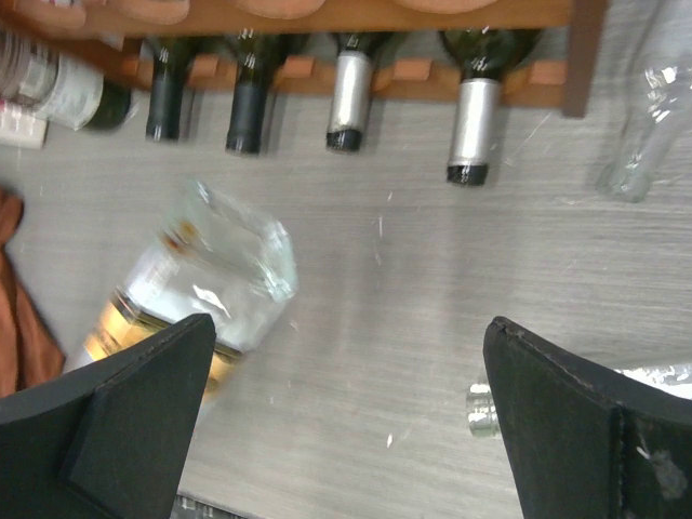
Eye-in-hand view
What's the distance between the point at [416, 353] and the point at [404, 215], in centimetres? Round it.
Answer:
Approx. 11 cm.
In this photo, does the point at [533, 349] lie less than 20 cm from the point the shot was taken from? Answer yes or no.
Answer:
Yes.
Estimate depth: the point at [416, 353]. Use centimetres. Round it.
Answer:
Approx. 36 cm.
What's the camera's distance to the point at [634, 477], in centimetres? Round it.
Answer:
Approx. 7 cm.
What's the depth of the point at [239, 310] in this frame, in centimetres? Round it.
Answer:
Approx. 20 cm.
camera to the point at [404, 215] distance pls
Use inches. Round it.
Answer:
Approx. 15 in.
